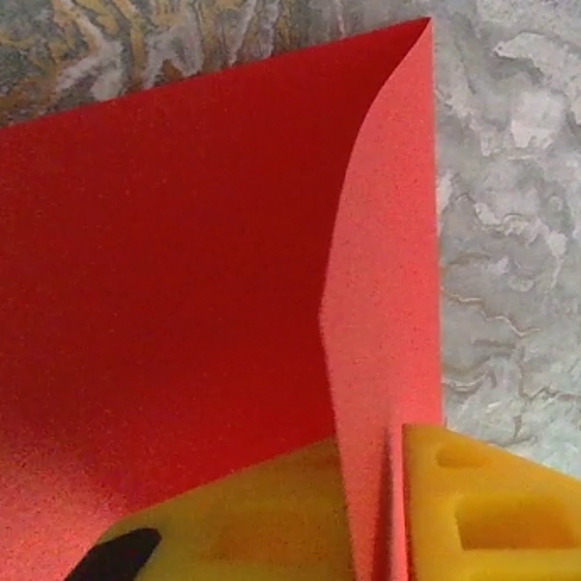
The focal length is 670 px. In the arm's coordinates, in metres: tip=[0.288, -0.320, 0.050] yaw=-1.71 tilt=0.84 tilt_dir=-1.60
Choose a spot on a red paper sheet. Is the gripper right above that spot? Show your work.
Red paper sheet: at (136, 314)
Spot straight below the gripper: (278, 389)
Gap right in the image ≈ -0.020 m
Gap up in the image ≈ 0.021 m
Image right, in the arm's axes = (cos(yaw), sin(yaw)) = (cos(-1.71), sin(-1.71)) = (-0.139, -0.990)
Image up, in the arm's axes = (-sin(yaw), cos(yaw)) = (0.990, -0.139)
Move = gap right * image right + gap up * image up = -0.020 * (-0.139, -0.990) + 0.021 * (0.990, -0.139) = (0.024, 0.017) m
Goal = tip + move = (0.288, -0.320) + (0.024, 0.017) = (0.312, -0.303) m
Length of the move = sqrt(0.024^2 + 0.017^2) = 0.029 m
Lined up (within 0.02 m)? 0.029 >= 0.02, so no
